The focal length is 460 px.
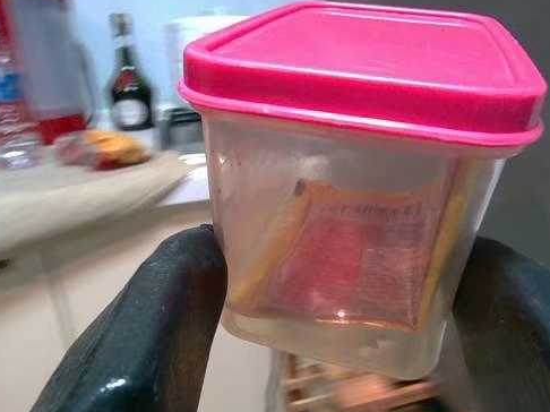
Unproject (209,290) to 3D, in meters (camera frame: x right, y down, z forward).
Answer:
(-0.013, 0.017, 0.092)

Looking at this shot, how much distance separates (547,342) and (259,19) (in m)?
0.092

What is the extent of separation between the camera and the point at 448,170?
7.3cm

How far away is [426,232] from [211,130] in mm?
43

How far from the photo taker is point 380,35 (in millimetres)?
103

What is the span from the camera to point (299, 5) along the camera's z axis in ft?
0.436

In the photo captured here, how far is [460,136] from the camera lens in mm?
67

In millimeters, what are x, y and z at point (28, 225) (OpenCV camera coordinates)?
(-286, 23, 547)

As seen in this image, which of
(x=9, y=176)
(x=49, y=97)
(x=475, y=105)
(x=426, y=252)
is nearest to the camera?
(x=475, y=105)

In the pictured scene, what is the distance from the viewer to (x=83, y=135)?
66.1 centimetres

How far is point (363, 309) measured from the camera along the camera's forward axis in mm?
102

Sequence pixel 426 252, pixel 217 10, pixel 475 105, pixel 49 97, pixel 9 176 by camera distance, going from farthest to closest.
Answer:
pixel 217 10 → pixel 49 97 → pixel 9 176 → pixel 426 252 → pixel 475 105

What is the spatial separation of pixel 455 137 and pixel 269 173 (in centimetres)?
3.3

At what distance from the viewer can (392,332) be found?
0.102 m

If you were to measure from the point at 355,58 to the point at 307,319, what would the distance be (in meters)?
0.061

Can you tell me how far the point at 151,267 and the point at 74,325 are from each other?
62.9cm

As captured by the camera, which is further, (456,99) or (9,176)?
(9,176)

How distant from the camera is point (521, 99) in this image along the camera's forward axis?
64 millimetres

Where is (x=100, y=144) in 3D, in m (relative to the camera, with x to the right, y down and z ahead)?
(-0.238, -0.084, 0.639)

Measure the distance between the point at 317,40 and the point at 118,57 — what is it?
0.985 meters

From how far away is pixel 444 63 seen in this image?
3.08 inches

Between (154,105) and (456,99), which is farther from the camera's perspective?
(154,105)

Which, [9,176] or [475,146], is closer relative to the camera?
[475,146]
